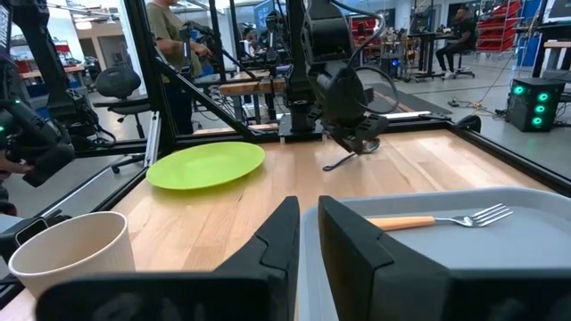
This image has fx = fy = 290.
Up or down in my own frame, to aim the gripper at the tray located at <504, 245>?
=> down
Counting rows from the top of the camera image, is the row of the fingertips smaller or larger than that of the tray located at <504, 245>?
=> smaller
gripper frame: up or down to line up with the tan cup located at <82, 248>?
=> down
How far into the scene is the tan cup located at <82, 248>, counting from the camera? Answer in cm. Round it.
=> 26 centimeters
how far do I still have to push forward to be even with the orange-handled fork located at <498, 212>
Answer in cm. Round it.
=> 24 centimeters
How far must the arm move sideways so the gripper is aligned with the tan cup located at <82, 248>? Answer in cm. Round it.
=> 20 centimeters left
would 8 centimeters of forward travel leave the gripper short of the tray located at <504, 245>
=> yes
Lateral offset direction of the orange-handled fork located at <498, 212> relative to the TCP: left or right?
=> right
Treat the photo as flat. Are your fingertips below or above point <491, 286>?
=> above
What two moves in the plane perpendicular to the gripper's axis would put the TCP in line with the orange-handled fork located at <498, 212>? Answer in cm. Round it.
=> 28 centimeters right, 15 centimeters down
